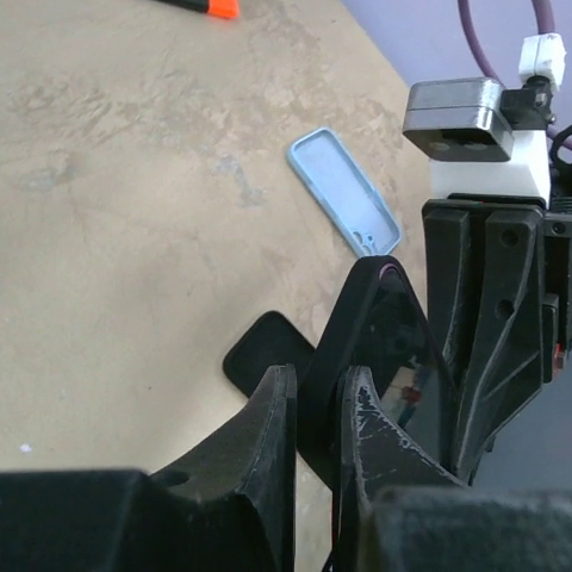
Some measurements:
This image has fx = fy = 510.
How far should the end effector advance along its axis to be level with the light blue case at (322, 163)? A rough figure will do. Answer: Something like 39 centimeters.
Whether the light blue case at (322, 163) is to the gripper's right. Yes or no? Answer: no
